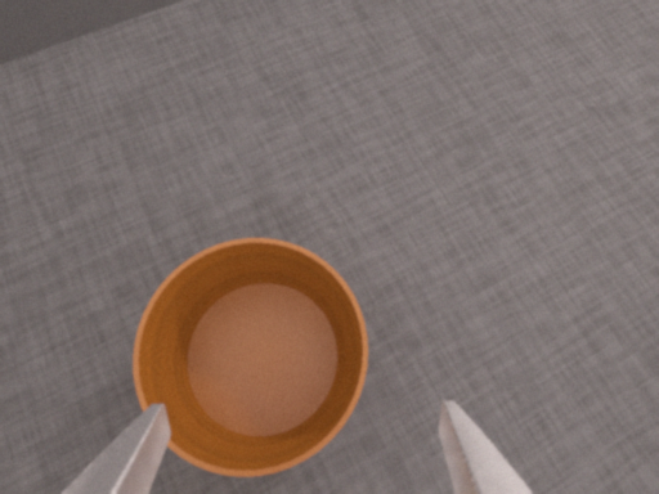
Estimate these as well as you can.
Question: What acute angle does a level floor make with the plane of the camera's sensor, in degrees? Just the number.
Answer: 18

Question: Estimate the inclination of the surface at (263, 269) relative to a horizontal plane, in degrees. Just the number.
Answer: 78

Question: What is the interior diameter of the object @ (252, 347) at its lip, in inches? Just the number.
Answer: 4

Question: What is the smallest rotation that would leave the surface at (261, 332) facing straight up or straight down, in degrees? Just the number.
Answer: 0

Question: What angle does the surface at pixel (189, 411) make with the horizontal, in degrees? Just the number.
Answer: 77

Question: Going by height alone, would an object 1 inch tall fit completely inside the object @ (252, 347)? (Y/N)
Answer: Y.

